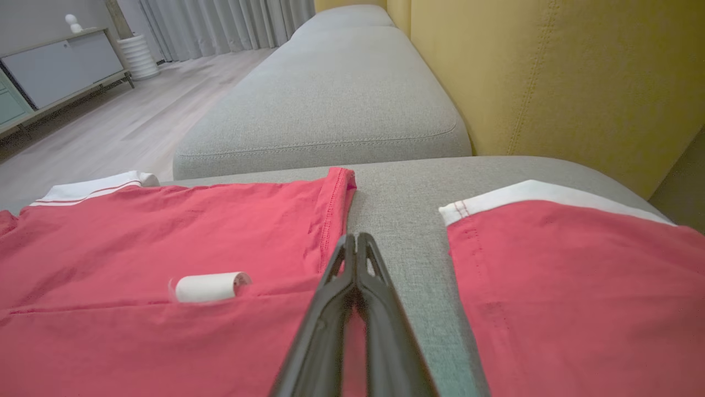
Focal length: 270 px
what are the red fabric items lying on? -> they're lying on a grey upholstered sofa seat.
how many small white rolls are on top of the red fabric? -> just one
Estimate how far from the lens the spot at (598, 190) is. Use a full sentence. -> The distance between the lens and the spot at (598, 190) is 25.6 cm.
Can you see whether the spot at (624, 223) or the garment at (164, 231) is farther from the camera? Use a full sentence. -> For the spot at (624, 223) versus the garment at (164, 231), the deeper object is the garment at (164, 231).
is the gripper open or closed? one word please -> closed
